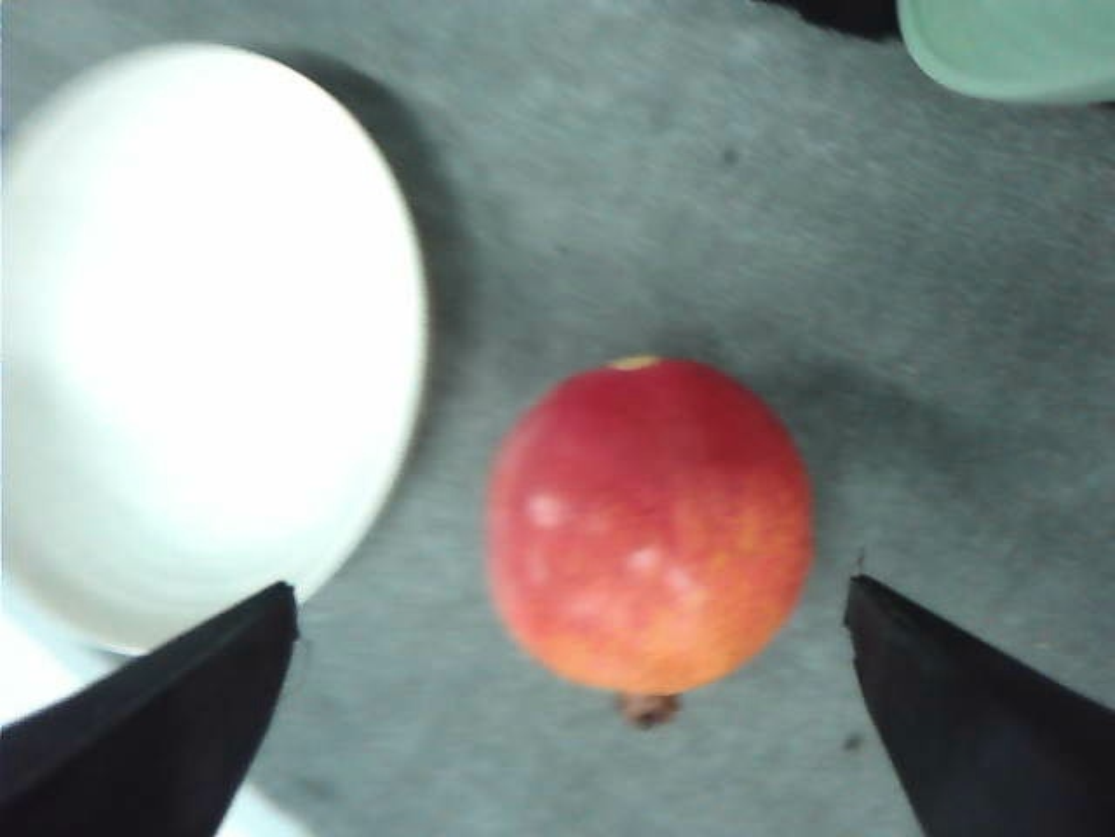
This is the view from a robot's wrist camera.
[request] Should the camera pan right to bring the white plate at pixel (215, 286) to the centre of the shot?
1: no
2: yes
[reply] 1
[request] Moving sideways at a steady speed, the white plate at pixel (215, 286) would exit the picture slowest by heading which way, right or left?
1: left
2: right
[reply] 2
